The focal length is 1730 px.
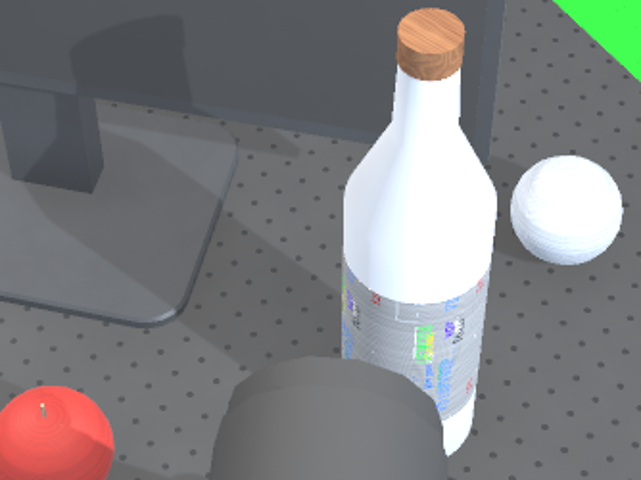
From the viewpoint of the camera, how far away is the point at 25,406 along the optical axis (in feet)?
3.075

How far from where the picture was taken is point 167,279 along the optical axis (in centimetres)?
106.1

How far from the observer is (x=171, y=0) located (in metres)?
0.944

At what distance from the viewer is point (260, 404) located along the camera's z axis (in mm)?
630

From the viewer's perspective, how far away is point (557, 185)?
1.037 meters

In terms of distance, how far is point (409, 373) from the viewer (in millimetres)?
918

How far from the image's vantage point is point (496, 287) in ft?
3.511

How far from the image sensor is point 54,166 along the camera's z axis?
1.093m

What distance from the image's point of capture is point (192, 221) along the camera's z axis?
109.0 centimetres

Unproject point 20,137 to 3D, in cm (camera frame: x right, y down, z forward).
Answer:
(-18.9, -6.5, 107.9)
